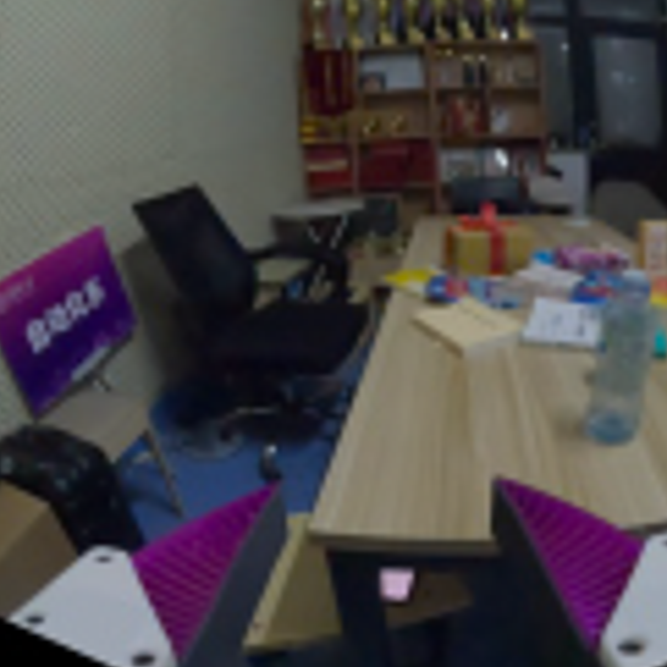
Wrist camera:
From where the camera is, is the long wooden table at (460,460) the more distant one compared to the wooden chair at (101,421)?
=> No
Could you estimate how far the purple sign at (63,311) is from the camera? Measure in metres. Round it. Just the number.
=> 1.4
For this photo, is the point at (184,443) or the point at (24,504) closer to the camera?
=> point at (24,504)
